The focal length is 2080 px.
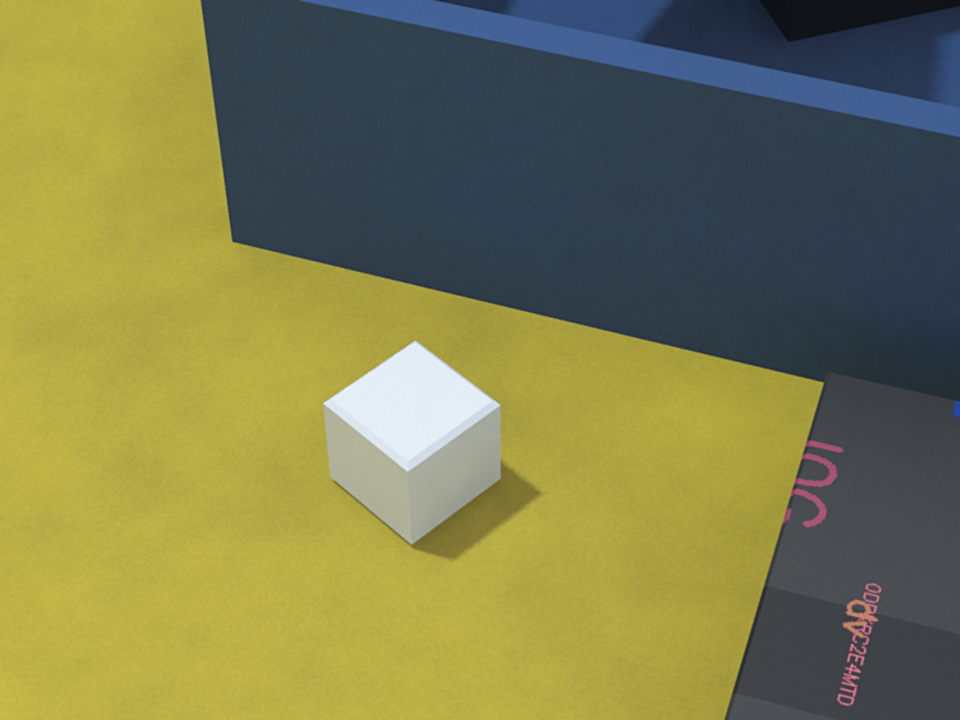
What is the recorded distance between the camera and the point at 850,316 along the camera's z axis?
0.438 metres

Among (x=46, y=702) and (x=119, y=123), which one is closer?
(x=46, y=702)

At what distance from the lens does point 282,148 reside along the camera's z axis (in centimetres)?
46.0

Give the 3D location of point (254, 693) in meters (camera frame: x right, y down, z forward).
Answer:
(-0.043, 0.064, 0.400)

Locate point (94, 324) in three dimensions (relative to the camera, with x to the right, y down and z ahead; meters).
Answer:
(-0.087, -0.008, 0.469)

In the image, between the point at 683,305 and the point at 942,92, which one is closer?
the point at 683,305

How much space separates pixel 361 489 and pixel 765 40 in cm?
18.1

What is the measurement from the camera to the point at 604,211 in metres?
0.441

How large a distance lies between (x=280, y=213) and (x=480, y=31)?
7.9cm

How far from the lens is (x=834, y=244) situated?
426mm

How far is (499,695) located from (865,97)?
0.136 m

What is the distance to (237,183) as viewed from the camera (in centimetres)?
47.3

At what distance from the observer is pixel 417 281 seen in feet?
1.561

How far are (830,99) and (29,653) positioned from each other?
0.190m

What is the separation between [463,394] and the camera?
419 mm

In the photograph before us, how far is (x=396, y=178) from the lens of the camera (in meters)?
0.455

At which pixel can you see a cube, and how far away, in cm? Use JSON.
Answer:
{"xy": [413, 441], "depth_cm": 41.0}

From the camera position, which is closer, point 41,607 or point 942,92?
point 41,607
